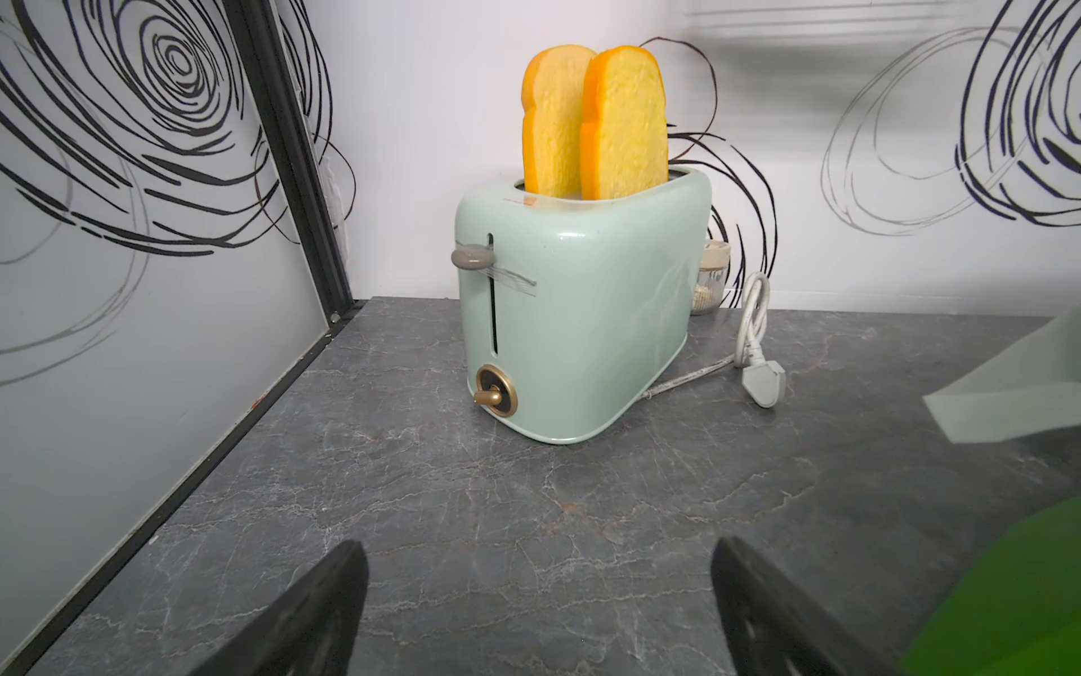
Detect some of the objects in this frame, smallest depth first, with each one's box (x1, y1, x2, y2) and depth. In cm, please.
mint green toaster: [452, 169, 711, 444], 22.4 cm
yellow bread slice: [522, 45, 596, 198], 26.1 cm
yellow bread slice: [581, 46, 668, 199], 26.1 cm
small glass jar: [691, 240, 730, 315], 44.3 cm

